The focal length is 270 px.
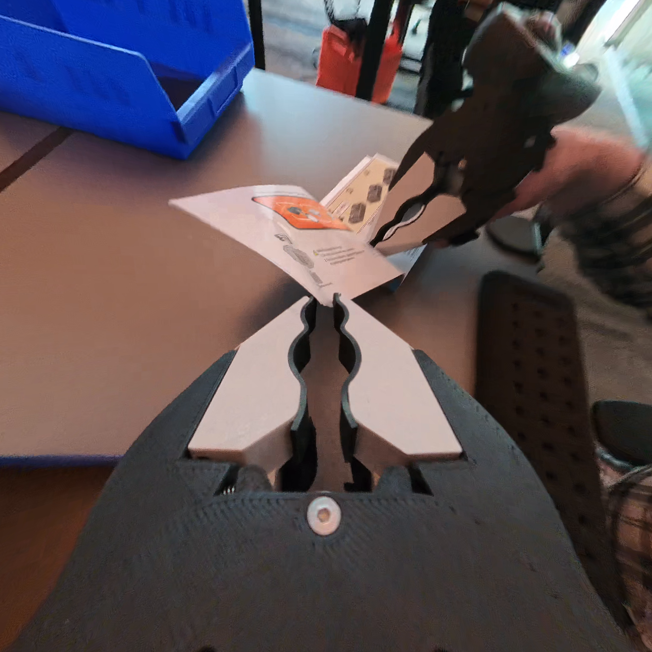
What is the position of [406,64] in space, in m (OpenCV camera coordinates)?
(0.610, -1.973, 2.060)

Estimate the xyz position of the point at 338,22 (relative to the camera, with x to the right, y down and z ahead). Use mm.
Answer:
(70, -1676, 1511)

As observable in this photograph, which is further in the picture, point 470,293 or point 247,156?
point 247,156

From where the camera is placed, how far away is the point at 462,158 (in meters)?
0.21

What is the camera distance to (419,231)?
0.797 feet

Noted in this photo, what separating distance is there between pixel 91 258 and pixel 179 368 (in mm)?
147

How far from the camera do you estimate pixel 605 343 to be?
3.974ft

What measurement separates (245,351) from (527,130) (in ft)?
0.78

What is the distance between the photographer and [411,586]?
41 millimetres

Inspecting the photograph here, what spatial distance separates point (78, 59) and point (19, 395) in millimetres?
300

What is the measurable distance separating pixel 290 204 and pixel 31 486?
0.866 feet

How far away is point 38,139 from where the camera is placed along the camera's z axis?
1.046 ft

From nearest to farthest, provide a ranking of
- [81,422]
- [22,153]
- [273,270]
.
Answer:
1. [81,422]
2. [273,270]
3. [22,153]

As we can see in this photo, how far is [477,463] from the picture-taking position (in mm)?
61

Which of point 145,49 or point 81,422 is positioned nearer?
point 81,422

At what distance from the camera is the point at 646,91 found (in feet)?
7.82

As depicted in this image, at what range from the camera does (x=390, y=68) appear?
157.6 cm
